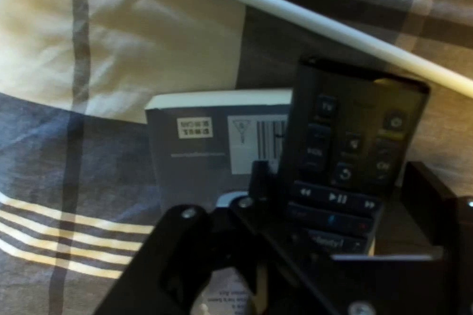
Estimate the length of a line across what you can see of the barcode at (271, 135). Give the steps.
Physical size ~ 1.8 cm
Edges: (271, 121), (271, 160)
Size in the image = 160 - 121 = 39 px
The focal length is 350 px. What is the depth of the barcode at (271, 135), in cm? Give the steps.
Depth = focal length * physical size / size in the image = 350 * 1.8 / 39 = 16.2 cm
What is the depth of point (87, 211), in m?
0.20
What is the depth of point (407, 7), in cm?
15.1
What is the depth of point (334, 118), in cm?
13.3
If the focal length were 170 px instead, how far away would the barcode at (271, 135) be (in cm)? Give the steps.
Depth = focal length * physical size / size in the image = 170 * 1.8 / 39 = 7.8 cm
